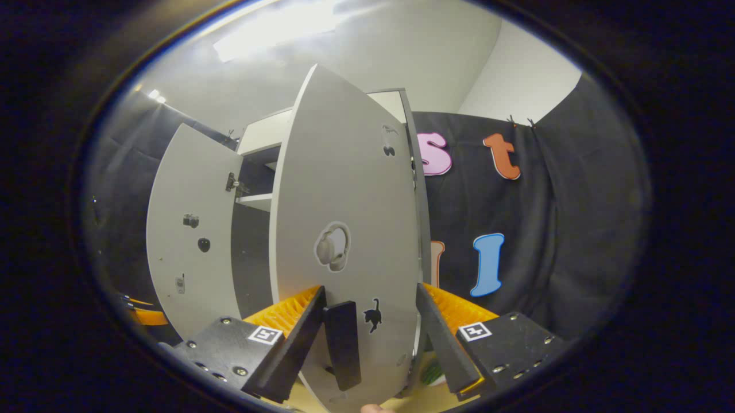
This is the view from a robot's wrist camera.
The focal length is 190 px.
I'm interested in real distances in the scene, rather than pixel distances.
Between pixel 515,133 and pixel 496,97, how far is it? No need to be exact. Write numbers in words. seventy-four centimetres
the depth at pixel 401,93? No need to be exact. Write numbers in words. forty centimetres
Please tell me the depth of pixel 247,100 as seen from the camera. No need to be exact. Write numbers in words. one hundred twenty-two centimetres
